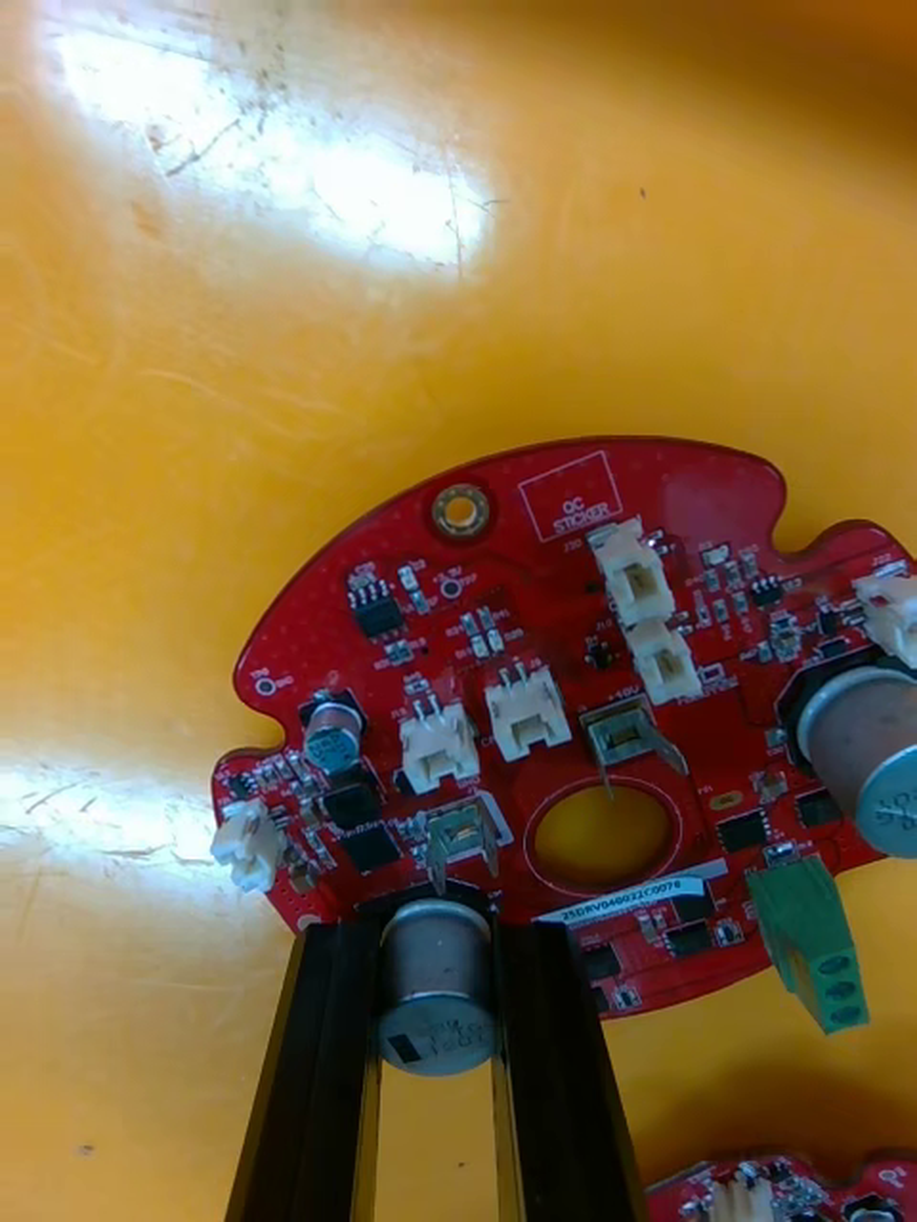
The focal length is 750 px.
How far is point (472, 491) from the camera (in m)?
0.083
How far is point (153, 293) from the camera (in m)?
0.089
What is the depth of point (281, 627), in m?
0.090
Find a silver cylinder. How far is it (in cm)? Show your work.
Position in the image: (434, 986)
Opposite edges: (382, 991), (492, 984)
Size in pixels = sqrt((492 - 382)^2 + (991 - 984)^2) = 110 px
Real size ≈ 1.4 cm
Distance = focal length * real size / size in pixels = 750 * 1.4 / 110 = 9.5 cm
